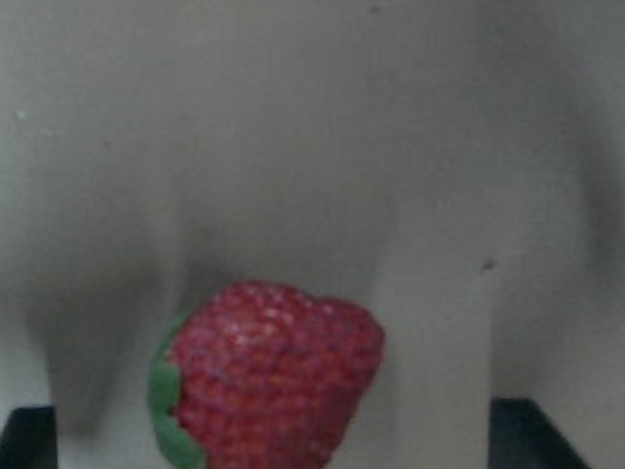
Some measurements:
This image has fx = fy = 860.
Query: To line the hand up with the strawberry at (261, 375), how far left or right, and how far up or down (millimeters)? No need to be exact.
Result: Left: 3mm, up: 24mm
